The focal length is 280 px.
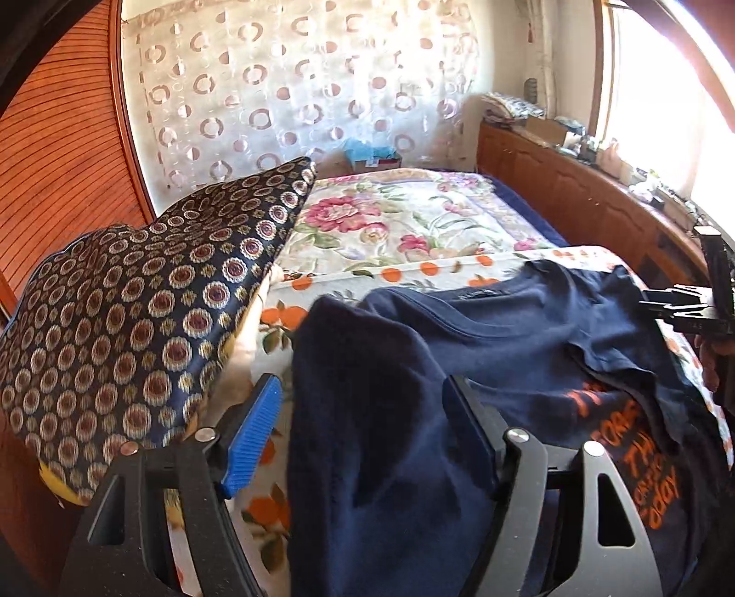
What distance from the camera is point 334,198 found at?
3.236 ft

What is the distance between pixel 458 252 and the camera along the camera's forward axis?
723mm

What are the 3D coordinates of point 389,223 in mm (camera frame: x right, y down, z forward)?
(87, -268, 834)

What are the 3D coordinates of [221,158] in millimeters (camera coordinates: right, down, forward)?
(-897, -984, 1484)

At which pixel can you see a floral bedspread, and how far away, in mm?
(414, 216), 872 mm

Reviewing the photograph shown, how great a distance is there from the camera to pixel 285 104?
1.36 metres

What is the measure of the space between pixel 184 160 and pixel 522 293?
6.524 ft

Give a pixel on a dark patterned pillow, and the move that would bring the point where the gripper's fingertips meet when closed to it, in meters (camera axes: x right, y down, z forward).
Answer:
(138, 299), offset (-0.116, -0.042, -0.014)

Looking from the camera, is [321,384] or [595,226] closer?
[321,384]

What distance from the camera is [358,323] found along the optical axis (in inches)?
5.84

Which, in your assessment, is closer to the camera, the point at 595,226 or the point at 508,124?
the point at 595,226

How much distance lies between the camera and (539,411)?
16.0 centimetres

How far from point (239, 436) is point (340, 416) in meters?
0.07

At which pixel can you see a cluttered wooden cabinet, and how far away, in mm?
[574, 193], 1128 mm

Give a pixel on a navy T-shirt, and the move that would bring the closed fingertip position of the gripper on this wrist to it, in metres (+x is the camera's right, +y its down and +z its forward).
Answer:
(506, 331), offset (0.123, -0.018, 0.091)

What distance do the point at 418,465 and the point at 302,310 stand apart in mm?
161

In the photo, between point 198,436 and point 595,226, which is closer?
point 198,436

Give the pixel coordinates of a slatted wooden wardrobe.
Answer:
(55, 161)

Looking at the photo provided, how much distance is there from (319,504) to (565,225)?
173.5 centimetres

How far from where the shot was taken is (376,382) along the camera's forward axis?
0.469 feet

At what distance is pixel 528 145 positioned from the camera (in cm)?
132.4

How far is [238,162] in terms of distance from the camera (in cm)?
153.5
